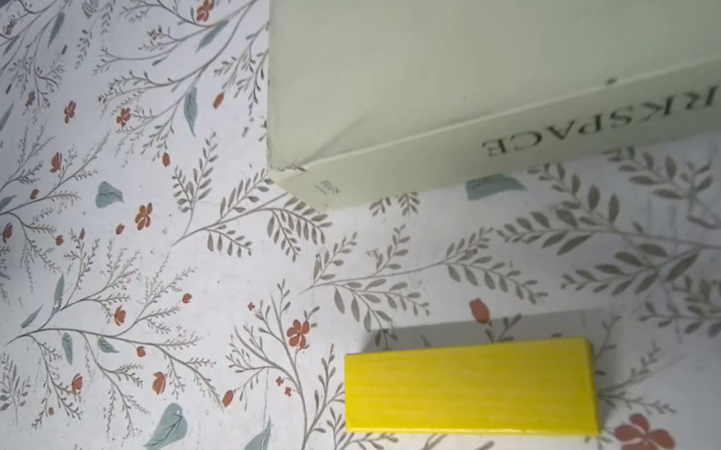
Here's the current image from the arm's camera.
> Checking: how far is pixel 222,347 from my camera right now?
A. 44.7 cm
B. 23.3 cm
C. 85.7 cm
B
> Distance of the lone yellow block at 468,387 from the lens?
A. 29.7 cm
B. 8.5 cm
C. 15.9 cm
C
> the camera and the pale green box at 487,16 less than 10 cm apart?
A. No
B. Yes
A
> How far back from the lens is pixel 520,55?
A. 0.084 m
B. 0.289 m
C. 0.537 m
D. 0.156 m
D
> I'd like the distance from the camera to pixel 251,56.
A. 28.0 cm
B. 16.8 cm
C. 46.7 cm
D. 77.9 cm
A
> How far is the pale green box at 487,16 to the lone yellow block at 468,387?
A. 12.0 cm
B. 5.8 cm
A
